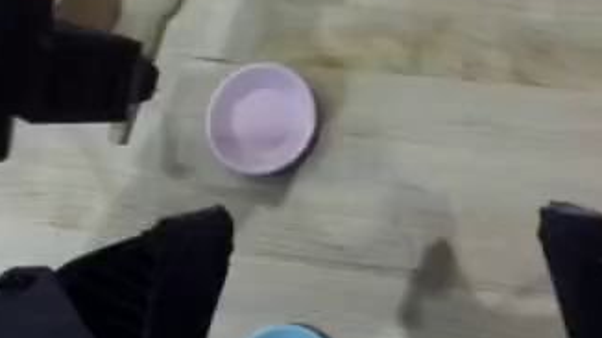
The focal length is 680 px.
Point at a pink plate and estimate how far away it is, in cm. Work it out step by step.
Location: (259, 122)
Opposite edges: (262, 63), (262, 174)
Size in the image = 174 - 63 = 111 px
Actual size ~ 7.8 cm
Depth = focal length * actual size / size in the image = 680 * 7.8 / 111 = 47.8 cm
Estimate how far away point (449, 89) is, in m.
0.457
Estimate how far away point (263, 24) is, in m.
0.490
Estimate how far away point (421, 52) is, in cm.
46.5
